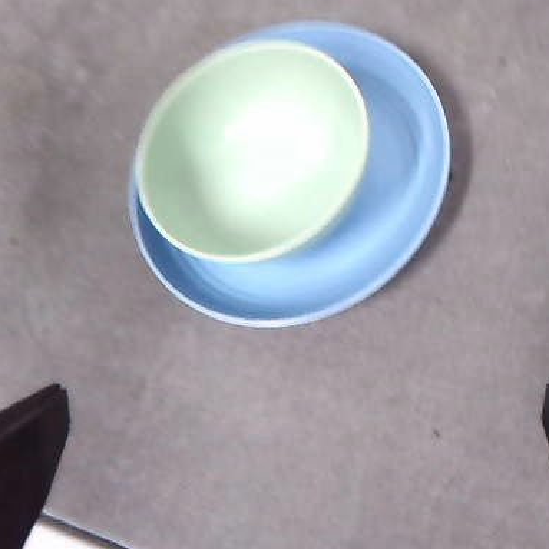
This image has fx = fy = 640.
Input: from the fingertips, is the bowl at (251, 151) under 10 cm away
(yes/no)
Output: No.
